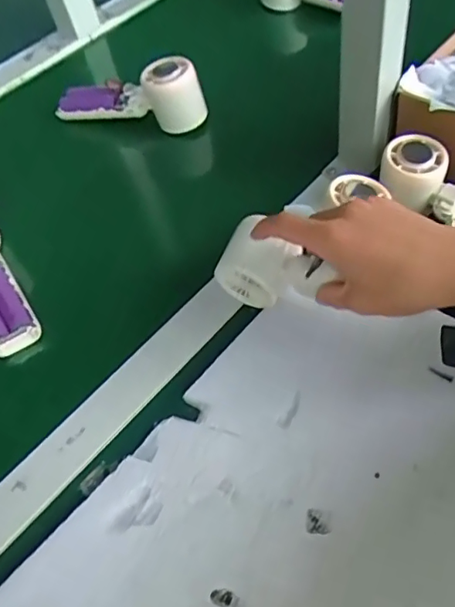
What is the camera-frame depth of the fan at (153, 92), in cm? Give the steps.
Edge pixels: (58, 117), (197, 73)
Actual size parallel to the image plane ≈ 15.8 cm
Size in the image = √((197 − 58)² + (117 − 73)²) = 146 px
Focal length ≈ 530 px
Depth = focal length × actual size / size in the image = 530 × 15.8 / 146 = 57.4 cm
